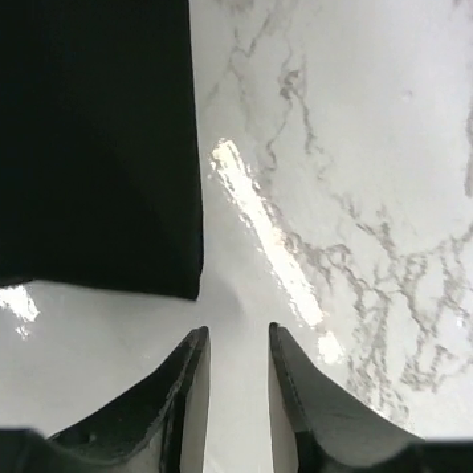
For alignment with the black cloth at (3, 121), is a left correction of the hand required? Yep.
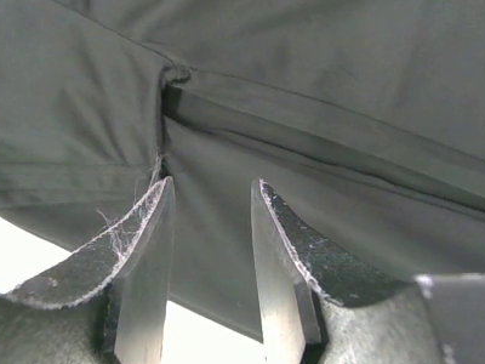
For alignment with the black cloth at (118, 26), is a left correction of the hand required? Yep.
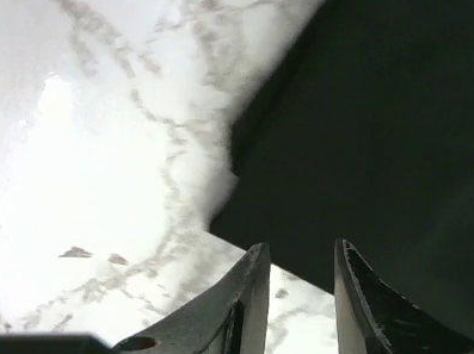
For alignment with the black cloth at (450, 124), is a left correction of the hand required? Nope.
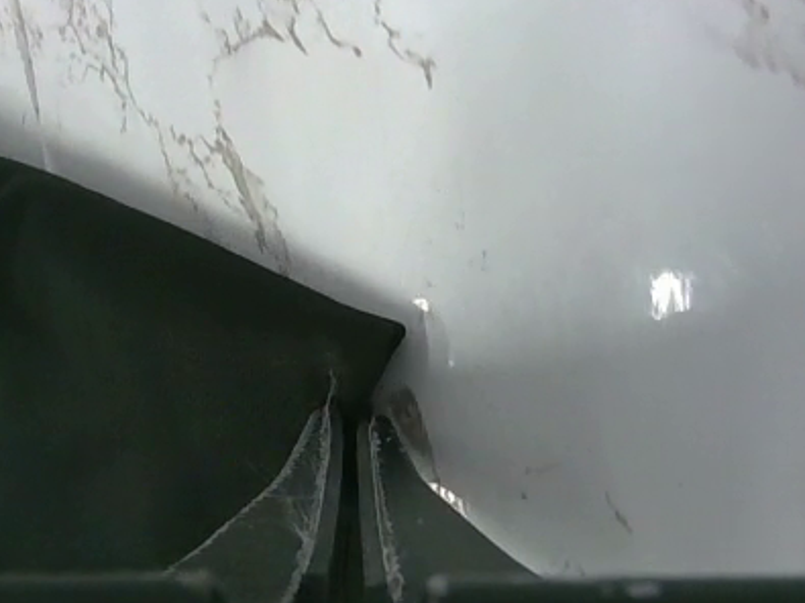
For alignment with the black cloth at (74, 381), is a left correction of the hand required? Yep.
